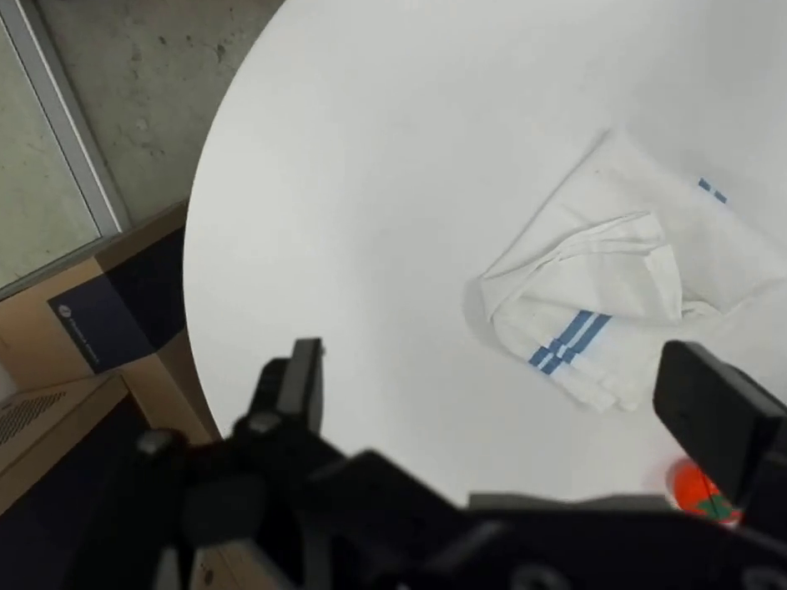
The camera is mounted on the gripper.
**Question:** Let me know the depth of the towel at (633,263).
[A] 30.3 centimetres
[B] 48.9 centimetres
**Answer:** B

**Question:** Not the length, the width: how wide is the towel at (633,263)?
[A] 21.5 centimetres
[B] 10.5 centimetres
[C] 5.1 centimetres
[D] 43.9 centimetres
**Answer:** A

